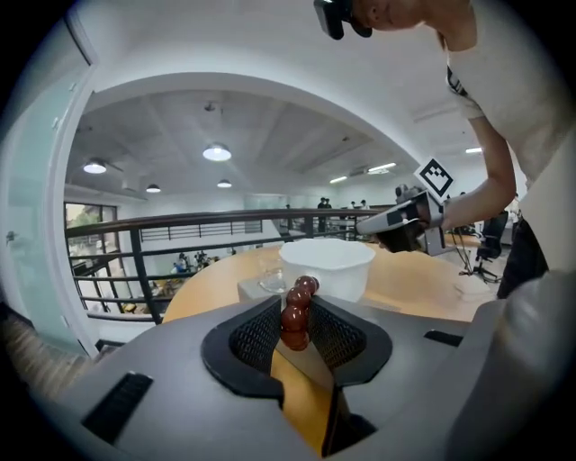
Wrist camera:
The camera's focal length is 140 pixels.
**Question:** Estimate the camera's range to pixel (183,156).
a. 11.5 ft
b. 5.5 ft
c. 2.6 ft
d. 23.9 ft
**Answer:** a

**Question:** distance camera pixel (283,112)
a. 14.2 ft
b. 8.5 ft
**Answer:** b

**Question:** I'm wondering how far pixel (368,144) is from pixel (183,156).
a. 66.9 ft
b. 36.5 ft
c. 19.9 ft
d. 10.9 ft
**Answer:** c

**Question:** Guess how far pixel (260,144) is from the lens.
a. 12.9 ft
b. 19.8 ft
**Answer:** a

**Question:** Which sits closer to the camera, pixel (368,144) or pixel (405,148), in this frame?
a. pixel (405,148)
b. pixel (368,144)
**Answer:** a

